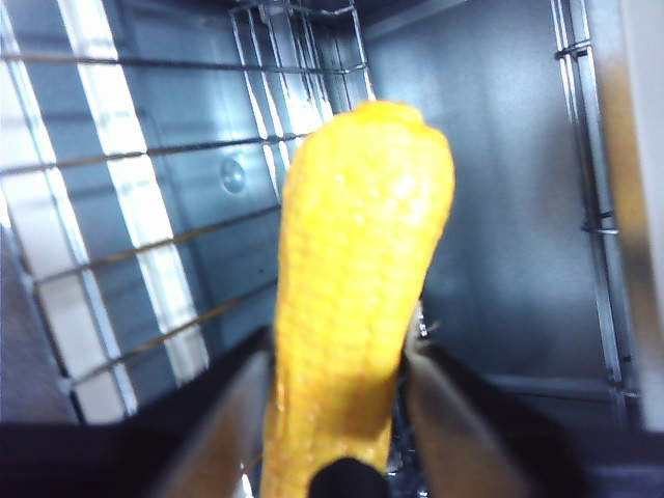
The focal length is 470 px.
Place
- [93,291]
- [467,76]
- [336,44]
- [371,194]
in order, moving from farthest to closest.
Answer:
1. [336,44]
2. [467,76]
3. [93,291]
4. [371,194]

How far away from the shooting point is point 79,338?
178mm

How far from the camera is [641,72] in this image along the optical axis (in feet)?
0.293

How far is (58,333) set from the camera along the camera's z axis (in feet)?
0.565

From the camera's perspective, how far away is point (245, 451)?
0.105m

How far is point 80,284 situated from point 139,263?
0.085 feet

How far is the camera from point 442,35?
249 mm

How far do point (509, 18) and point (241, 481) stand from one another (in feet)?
0.762

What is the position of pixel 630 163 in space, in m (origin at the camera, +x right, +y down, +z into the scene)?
(0.059, -0.017, 0.095)

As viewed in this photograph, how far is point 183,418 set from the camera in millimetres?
81

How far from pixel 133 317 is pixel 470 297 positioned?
18.7 cm

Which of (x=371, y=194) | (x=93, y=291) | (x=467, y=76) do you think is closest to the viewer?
(x=371, y=194)

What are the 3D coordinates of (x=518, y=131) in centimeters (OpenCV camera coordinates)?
(9.2, -6.0, 24.2)

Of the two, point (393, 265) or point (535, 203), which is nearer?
point (393, 265)

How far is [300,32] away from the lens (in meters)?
0.259

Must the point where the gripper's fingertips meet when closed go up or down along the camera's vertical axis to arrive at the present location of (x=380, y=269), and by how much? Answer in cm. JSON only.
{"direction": "up", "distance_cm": 2.1}

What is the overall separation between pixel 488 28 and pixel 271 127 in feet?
0.405

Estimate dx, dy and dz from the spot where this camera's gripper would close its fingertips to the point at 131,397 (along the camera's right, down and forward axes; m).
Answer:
(-0.085, 0.036, 0.059)

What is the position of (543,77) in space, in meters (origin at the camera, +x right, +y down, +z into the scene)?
(0.099, -0.083, 0.229)

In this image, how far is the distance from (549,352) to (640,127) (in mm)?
205

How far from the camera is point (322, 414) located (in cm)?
11.5

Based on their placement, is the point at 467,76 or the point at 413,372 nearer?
the point at 413,372

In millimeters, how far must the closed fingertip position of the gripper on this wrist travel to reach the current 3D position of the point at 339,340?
24

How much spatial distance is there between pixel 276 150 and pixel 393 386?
179 mm

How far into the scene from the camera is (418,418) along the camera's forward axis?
11.5 cm

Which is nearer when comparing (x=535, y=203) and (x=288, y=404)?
(x=288, y=404)

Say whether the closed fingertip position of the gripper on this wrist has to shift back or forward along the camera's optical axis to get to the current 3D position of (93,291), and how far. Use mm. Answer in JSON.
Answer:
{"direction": "forward", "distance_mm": 50}
